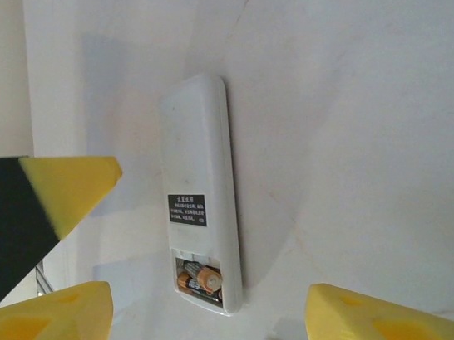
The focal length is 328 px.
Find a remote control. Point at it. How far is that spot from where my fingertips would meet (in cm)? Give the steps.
Where the fingertips would meet: pixel (209, 298), depth ≈ 9.4 cm
Remote control: pixel (198, 182), depth ≈ 17.9 cm
Forward = object depth − fingertip depth = 17.9 − 9.4 = 8.5 cm
Right of the fingertips ≈ -0.4 cm
Down from the fingertips ≈ -3.3 cm
Distance = √(forward² + right² + down²) = √(8.5² + (-0.4)² + (-3.3)²) = 9.1 cm
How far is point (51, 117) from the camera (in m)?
0.494
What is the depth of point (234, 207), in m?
0.180
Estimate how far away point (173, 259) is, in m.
0.211
